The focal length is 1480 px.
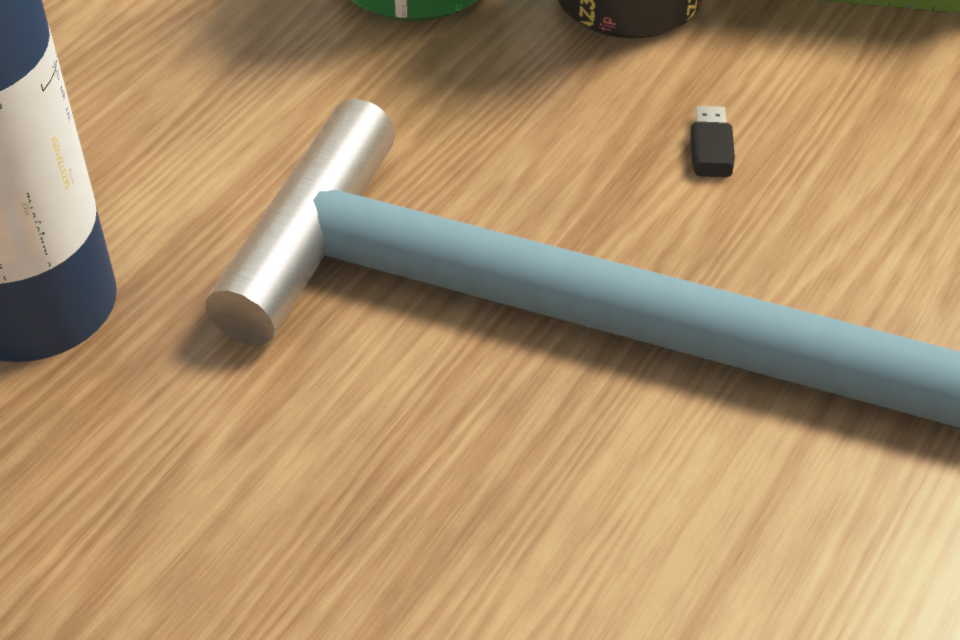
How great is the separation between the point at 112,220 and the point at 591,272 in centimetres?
19.0

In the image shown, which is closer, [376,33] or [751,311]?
[751,311]

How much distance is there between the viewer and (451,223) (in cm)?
53.3

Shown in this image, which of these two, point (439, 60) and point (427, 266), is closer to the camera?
point (427, 266)

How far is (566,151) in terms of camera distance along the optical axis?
59.6 centimetres

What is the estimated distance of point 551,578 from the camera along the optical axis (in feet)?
1.515

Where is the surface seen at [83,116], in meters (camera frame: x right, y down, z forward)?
(-0.164, -0.084, 0.611)

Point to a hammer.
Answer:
(549, 283)

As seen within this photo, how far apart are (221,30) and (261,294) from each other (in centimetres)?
18.7

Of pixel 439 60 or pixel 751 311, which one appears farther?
pixel 439 60

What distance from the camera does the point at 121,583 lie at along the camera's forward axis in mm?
460

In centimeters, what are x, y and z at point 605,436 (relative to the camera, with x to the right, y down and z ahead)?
(4.2, 3.9, 49.9)

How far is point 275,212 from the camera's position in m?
0.535

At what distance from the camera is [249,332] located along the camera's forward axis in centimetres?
52.1

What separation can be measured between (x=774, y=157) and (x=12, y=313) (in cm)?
29.9

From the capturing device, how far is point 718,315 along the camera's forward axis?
0.504 metres

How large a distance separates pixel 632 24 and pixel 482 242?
16.2 centimetres

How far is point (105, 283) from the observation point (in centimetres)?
52.8
